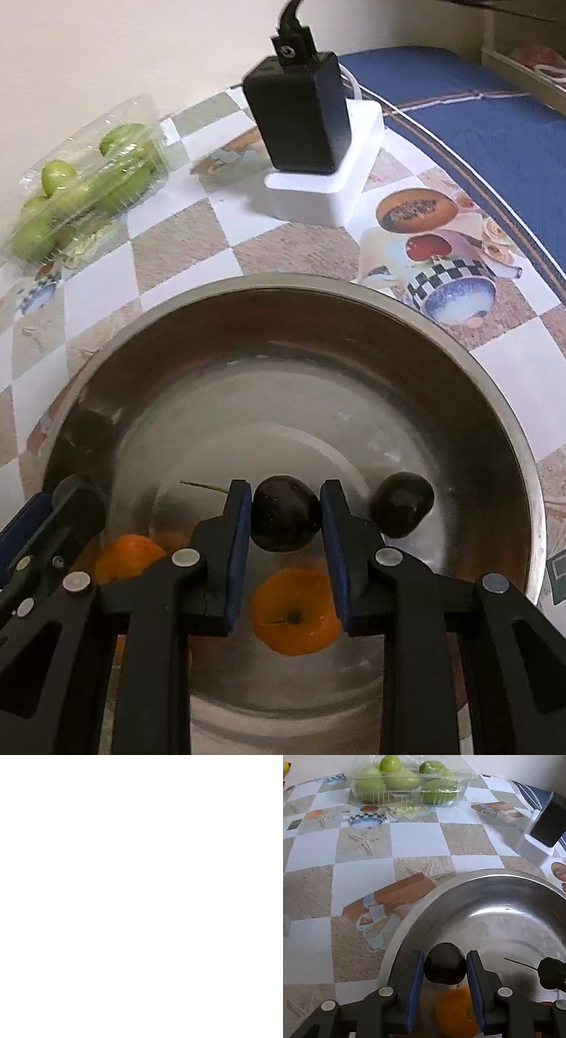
| how much farther the checked tablecloth at [313, 858] is than the dark round fruit at [445, 963] (m) | 0.081 |
| the point at [501, 814] distance to camera (m) | 0.287 |
| the point at [507, 1024] depth (m) | 0.058 |
